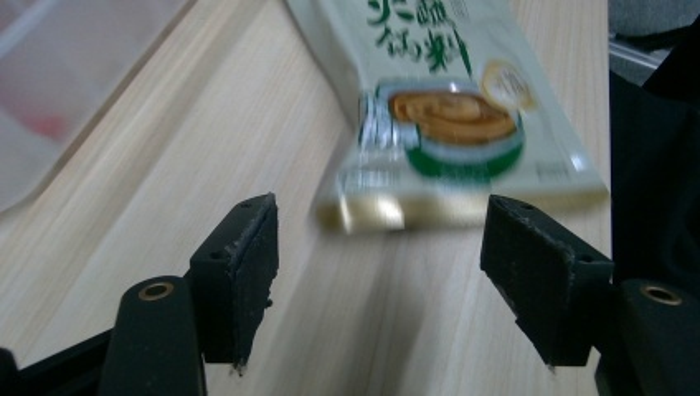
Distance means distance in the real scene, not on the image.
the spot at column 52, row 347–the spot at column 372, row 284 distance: 10.6 cm.
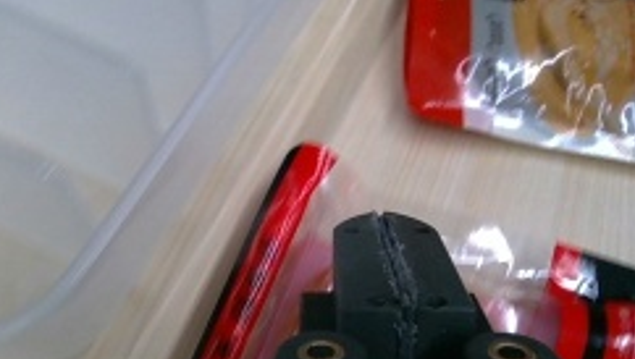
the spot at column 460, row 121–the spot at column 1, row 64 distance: 15.4 cm.
